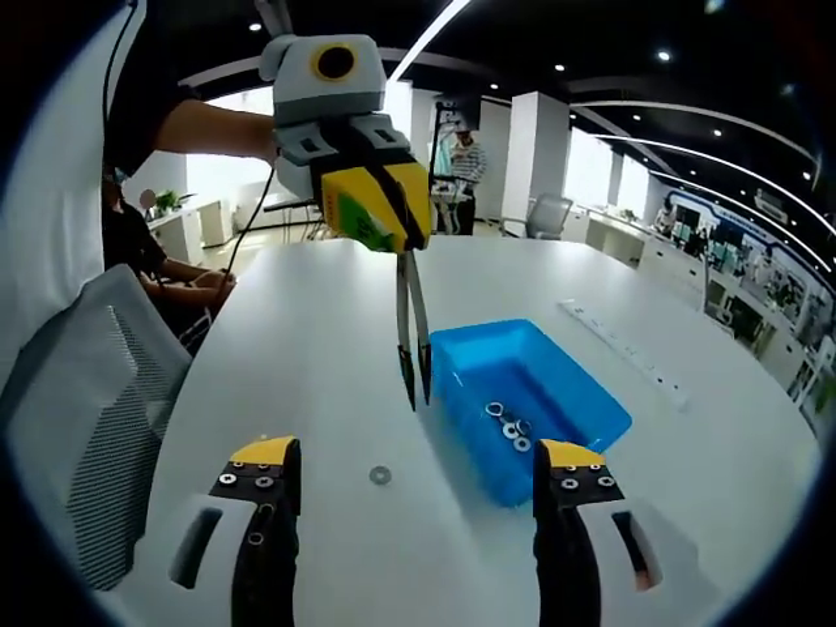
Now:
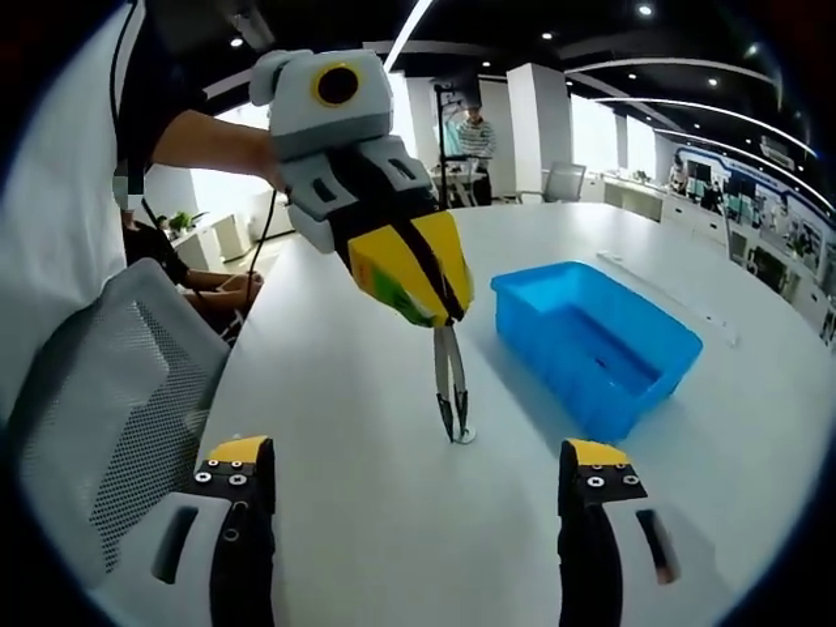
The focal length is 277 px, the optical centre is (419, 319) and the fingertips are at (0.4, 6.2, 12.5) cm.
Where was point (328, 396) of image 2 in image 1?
[275, 412]
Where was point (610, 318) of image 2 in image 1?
[548, 379]
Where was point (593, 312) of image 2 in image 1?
[534, 371]
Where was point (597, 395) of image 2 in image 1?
[502, 466]
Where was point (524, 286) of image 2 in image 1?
[462, 343]
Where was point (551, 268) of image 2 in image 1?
[496, 326]
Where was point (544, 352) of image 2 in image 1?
[465, 414]
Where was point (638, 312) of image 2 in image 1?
[574, 379]
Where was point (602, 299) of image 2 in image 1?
[543, 361]
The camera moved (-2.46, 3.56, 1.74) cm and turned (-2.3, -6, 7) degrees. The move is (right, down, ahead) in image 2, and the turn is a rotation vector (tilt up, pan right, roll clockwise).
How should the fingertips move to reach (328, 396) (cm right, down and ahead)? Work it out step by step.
Same point in image 1: (275, 412)
Lens distortion: too large to triangulate
Estimated depth ≈ 20.6 cm
Right of the camera ≈ -7.3 cm
Down from the camera ≈ 6.1 cm
Offset = (right, down, depth) - fingertips = (-7.3, 6.1, 20.6) - (0.4, 6.2, 12.5) = (-7.7, -0.1, 8.1) cm
Would closing now pinch that exact spot? no
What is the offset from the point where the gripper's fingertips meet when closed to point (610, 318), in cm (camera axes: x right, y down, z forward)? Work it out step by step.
Same point in image 1: (548, 379)
Lens distortion: too large to triangulate
Estimated depth ≈ 22.7 cm
Right of the camera ≈ 18.9 cm
Down from the camera ≈ -0.2 cm
Offset = (right, down, depth) - fingertips = (18.9, -0.2, 22.7) - (0.4, 6.2, 12.5) = (18.5, -6.4, 10.2) cm
Would closing now pinch that exact spot? no
